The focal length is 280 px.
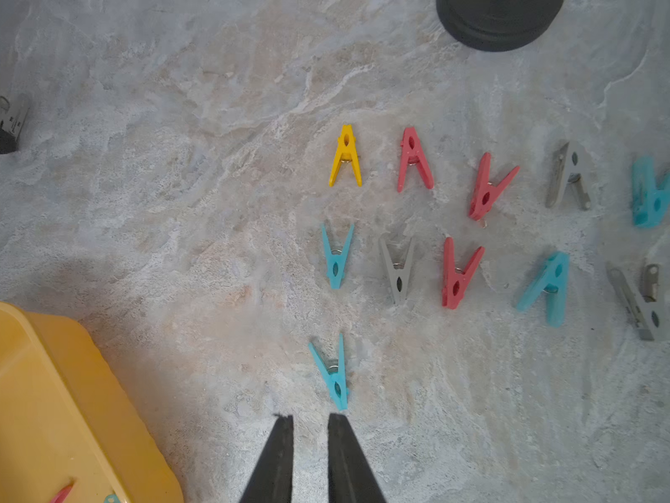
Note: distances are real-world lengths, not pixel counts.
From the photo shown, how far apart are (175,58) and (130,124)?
3.41 inches

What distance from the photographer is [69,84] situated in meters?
0.31

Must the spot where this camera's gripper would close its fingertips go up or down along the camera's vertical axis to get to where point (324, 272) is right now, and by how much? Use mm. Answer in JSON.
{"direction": "up", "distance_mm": 36}

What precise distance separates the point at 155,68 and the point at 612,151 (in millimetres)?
457

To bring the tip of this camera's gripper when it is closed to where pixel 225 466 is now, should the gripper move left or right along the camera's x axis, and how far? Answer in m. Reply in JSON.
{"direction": "left", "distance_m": 0.086}

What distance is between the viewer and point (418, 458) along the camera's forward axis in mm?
225

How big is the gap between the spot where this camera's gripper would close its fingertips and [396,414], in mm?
167

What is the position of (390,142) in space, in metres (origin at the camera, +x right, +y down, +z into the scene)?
(0.051, -0.096, 0.281)

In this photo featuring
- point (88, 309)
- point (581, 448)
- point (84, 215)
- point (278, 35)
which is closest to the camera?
point (581, 448)

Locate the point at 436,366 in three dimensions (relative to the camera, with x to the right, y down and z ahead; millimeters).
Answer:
(83, 90, 239)

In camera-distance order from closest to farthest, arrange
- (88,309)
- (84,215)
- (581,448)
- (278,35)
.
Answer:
(581,448) < (88,309) < (84,215) < (278,35)

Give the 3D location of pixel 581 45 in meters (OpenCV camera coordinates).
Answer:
(0.227, -0.178, 0.296)

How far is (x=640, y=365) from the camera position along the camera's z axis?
0.780ft

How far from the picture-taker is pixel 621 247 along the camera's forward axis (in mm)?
256

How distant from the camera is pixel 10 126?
30.2 cm

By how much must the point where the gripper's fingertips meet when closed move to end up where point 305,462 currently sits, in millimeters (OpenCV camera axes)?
(-17, 108, 133)

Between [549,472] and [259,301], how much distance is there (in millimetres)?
261

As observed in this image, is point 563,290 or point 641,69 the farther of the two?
point 641,69

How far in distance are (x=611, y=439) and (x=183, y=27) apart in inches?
21.34

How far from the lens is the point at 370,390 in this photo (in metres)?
0.24

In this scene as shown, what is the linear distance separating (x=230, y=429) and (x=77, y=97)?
379 millimetres

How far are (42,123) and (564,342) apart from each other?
563 millimetres

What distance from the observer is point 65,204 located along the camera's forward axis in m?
0.28

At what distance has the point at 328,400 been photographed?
235 mm

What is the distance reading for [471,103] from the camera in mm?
287

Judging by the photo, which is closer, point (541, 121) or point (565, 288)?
point (565, 288)

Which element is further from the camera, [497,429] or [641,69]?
[641,69]
